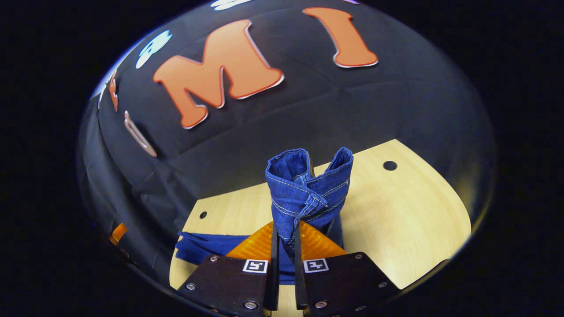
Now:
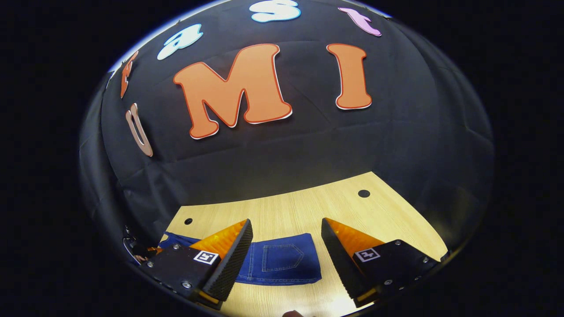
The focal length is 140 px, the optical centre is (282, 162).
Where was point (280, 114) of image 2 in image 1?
[270, 81]
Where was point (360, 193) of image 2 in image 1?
[386, 165]
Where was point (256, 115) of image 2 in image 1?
[243, 89]
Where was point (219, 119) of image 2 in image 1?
[205, 103]
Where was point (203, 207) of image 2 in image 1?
[217, 198]
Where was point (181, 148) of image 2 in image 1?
[179, 141]
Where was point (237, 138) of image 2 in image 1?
[230, 118]
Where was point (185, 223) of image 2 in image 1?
[200, 217]
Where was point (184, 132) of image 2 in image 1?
[177, 124]
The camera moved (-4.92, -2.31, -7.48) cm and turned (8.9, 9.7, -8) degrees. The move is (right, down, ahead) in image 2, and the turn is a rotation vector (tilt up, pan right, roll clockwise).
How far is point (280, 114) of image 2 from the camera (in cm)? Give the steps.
Same point in image 1: (270, 81)
Lens distortion: too large to triangulate
Depth ≈ 40.8 cm
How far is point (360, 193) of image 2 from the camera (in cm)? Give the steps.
Same point in image 1: (386, 165)
Lens distortion: too large to triangulate
Depth ≈ 54.0 cm
